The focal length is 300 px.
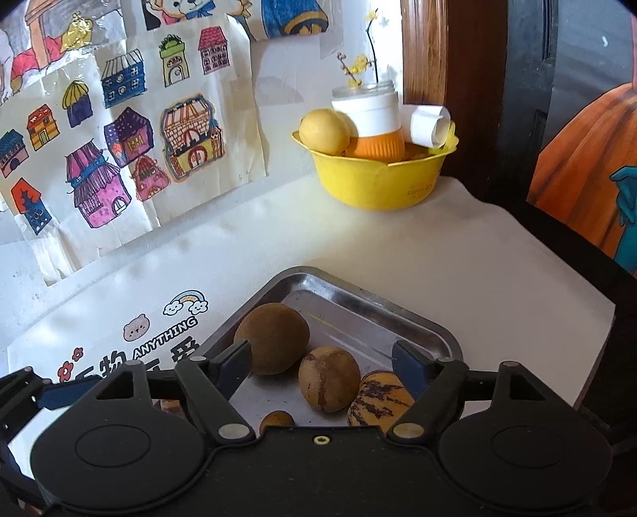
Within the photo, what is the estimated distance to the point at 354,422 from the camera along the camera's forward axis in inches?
7.16

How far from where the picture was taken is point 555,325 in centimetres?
24.6

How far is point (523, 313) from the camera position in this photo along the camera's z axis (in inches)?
10.38

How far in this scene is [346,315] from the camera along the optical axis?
0.948 feet

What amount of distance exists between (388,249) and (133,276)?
13.57 inches

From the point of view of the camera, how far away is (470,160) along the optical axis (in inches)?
19.35

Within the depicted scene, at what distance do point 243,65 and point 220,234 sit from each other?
0.784 ft

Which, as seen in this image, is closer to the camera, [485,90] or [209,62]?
[209,62]

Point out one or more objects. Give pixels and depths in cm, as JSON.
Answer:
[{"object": "brown kiwi", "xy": [275, 338], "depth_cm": 23.3}]

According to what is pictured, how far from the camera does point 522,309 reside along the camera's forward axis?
0.27 meters

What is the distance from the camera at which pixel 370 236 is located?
1.196 ft

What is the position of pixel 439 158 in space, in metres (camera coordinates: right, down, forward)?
(0.140, -0.138, 0.315)

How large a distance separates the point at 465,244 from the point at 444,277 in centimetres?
6.6

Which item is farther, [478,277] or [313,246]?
[313,246]

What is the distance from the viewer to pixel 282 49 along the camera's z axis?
32.6 centimetres

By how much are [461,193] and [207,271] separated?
1.242 ft

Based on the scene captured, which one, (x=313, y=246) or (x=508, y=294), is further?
(x=313, y=246)

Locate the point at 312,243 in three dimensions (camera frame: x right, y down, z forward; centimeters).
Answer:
(-1.1, -3.9, 36.7)
